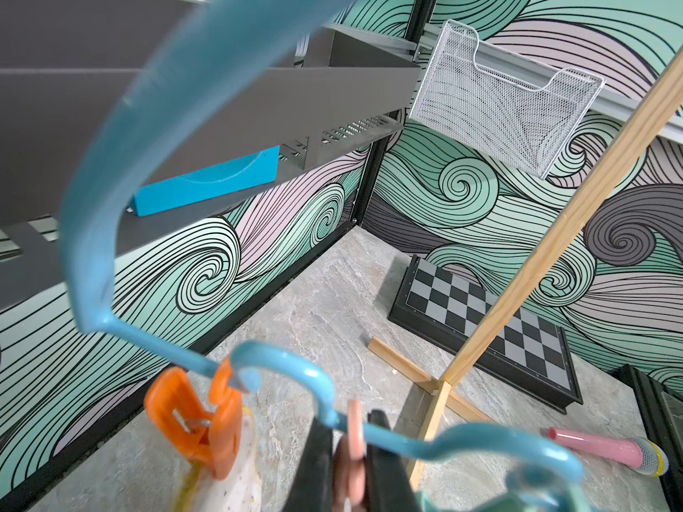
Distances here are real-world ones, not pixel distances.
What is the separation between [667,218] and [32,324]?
928 millimetres

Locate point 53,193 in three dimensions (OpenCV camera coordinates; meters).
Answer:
(-0.083, -0.017, 0.085)

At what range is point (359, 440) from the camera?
0.075 meters

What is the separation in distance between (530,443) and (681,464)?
0.768 metres

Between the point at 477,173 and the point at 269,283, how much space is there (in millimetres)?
517

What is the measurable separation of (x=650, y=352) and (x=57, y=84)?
97.7 cm

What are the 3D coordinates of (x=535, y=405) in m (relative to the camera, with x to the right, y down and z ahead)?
(0.356, 0.257, 0.511)

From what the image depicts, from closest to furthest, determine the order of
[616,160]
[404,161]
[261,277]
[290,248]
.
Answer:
[616,160] → [261,277] → [290,248] → [404,161]

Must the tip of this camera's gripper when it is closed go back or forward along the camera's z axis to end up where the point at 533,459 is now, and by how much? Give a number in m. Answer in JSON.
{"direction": "back", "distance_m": 0.033}

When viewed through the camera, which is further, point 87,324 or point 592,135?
point 592,135

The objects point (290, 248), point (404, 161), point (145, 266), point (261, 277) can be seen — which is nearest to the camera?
point (145, 266)

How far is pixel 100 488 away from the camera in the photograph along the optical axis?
0.303 metres

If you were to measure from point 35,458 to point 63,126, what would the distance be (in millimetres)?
415

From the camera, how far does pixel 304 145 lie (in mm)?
212

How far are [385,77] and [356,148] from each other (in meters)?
0.057

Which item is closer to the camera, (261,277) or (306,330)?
(306,330)

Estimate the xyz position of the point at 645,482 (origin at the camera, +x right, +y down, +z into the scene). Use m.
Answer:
(0.505, 0.351, 0.455)

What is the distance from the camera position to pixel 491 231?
68.9cm

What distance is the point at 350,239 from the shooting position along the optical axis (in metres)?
0.737

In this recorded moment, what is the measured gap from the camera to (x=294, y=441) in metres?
0.379

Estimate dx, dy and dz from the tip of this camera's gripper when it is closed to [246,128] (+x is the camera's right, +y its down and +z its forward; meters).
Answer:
(-0.046, -0.107, 0.040)

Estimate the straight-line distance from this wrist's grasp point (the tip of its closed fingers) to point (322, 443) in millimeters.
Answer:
20

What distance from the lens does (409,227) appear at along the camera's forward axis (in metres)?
0.791

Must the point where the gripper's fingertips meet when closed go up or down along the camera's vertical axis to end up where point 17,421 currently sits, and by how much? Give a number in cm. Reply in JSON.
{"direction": "down", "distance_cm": 9.9}

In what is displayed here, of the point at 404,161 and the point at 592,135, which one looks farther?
the point at 404,161

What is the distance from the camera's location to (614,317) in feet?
2.074

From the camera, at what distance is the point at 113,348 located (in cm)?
34.1
